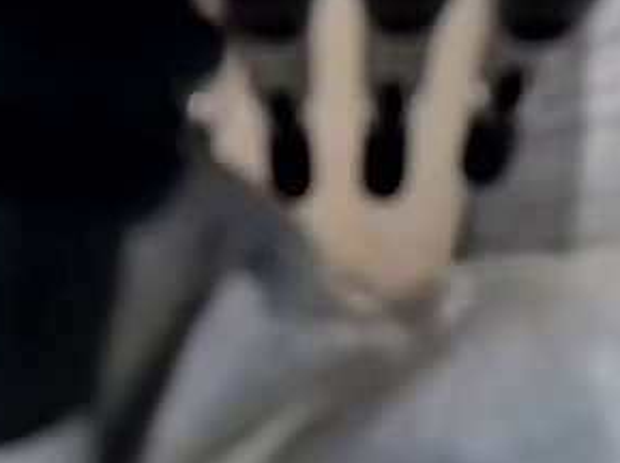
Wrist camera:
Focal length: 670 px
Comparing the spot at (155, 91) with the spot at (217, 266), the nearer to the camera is the spot at (155, 91).
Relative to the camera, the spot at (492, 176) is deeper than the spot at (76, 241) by thirty-seven millimetres.
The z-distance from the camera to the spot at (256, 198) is two hundred thirty-eight millimetres.
